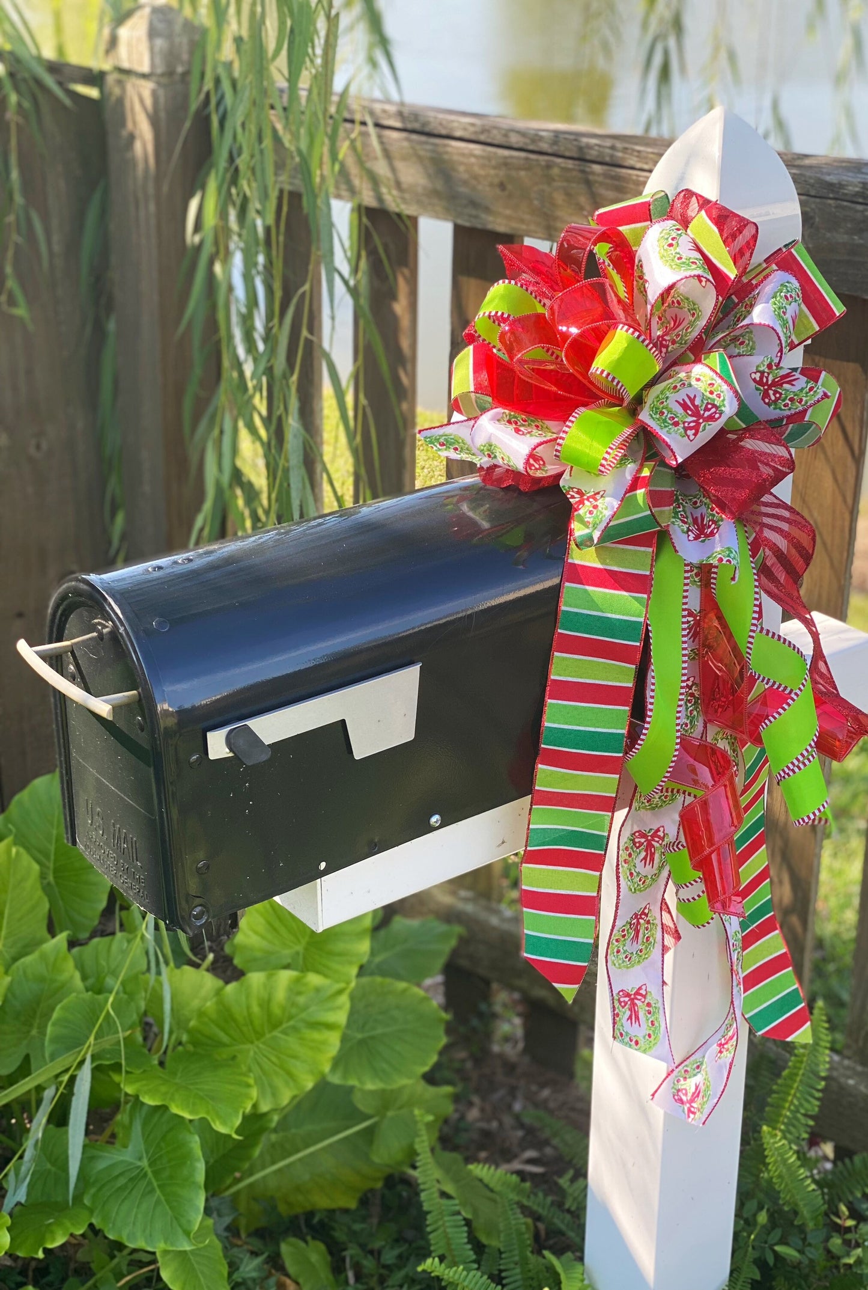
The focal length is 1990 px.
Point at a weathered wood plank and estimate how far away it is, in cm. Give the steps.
Pixel: (311, 334)
Edge pixels: (293, 192), (319, 510)
Size in the image = sqrt((319 - 293)^2 + (510 - 192)^2) = 319 px
Physical size ≈ 40.1 cm
Distance = focal length * physical size / size in the image = 1990 * 40.1 / 319 = 250.2 cm
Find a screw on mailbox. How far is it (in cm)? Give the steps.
Pixel: (313, 703)
Edge pixels: (66, 808), (557, 595)
Size in the image = sqrt((557 - 66)^2 + (808 - 595)^2) = 535 px
Physical size ≈ 40.0 cm
Distance = focal length * physical size / size in the image = 1990 * 40.0 / 535 = 148.8 cm
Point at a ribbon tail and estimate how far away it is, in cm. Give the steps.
Pixel: (583, 752)
Edge pixels: (556, 988), (614, 543)
Size in the image = sqrt((614 - 556)^2 + (988 - 543)^2) = 449 px
Physical size ≈ 35.2 cm
Distance = focal length * physical size / size in the image = 1990 * 35.2 / 449 = 156.0 cm
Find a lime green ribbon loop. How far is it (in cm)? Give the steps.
Pixel: (787, 676)
Edge pixels: (738, 524), (816, 813)
Size in the image = sqrt((816 - 738)^2 + (813 - 524)^2) = 299 px
Physical size ≈ 24.2 cm
Distance = focal length * physical size / size in the image = 1990 * 24.2 / 299 = 161.1 cm
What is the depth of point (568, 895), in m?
1.616
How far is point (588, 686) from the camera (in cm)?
154.4
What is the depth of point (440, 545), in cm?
153.3
